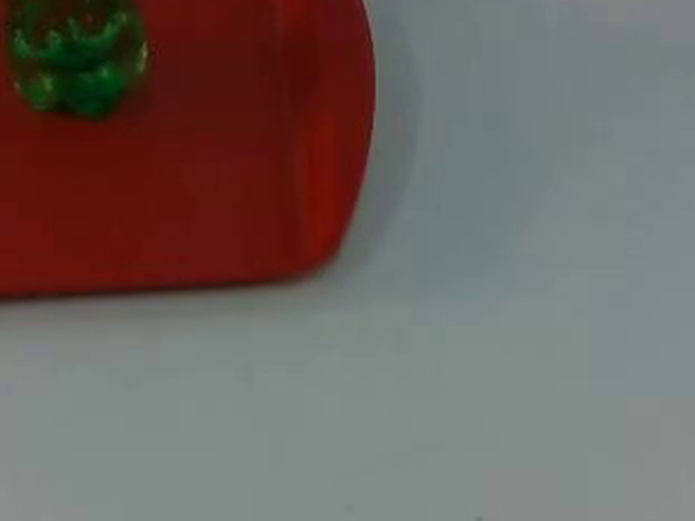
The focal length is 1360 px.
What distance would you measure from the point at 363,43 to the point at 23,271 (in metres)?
0.183

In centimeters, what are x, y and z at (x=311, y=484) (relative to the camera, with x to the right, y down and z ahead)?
(-1.2, 7.7, 46.6)

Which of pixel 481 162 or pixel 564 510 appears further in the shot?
pixel 481 162

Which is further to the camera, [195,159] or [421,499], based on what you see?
[195,159]

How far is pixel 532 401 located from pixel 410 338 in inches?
2.04

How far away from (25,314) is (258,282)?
0.300ft

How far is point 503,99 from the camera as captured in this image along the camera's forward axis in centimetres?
61.5

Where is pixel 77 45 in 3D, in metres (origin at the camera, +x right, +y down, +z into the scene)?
(-0.114, -0.090, 0.576)

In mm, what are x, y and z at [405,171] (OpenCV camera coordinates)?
(24, -37, 581)

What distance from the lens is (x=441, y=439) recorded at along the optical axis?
48.2 centimetres

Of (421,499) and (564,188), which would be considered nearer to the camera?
(421,499)

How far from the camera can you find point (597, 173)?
0.582 meters

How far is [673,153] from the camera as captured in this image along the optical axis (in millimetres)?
591

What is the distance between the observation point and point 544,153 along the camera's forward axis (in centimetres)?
59.0

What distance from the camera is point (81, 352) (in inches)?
19.94

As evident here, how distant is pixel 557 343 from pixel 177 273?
0.146 m

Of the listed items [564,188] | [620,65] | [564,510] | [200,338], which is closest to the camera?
[564,510]

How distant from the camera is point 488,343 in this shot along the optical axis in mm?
514

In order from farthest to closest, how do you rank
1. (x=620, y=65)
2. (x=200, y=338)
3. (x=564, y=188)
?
(x=620, y=65) → (x=564, y=188) → (x=200, y=338)

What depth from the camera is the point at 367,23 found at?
0.617 meters

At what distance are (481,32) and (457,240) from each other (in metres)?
0.138

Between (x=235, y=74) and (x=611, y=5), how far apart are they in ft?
0.596

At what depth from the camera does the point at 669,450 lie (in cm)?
48.1
